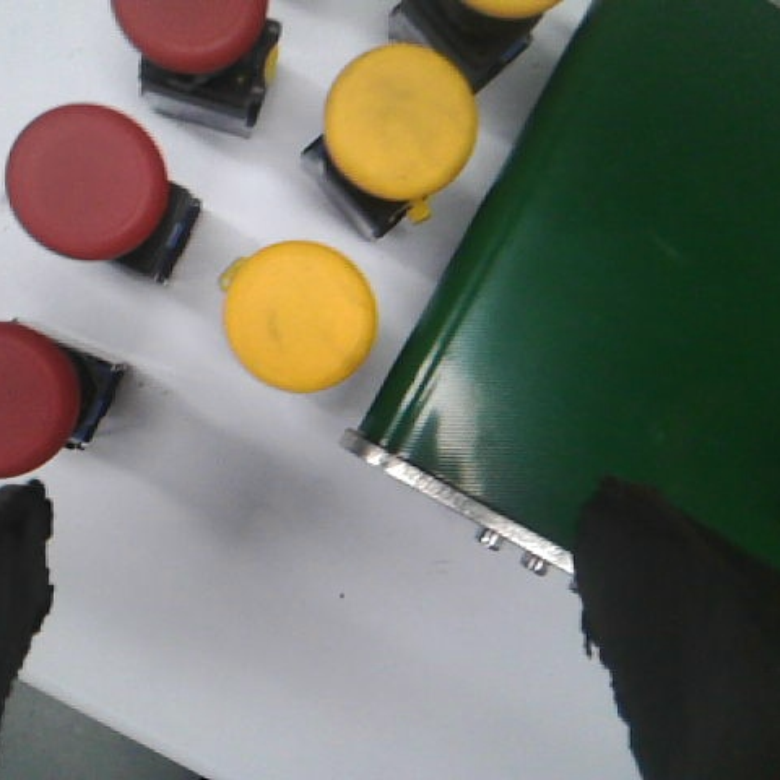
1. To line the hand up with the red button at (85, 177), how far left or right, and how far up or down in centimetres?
left by 5.4; up by 4.5
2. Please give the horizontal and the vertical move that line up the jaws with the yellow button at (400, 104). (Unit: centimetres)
right by 2.1; up by 6.1
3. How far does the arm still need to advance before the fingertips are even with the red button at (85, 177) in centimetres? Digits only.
9.8
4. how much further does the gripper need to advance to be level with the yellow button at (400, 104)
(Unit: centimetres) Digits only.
10.7
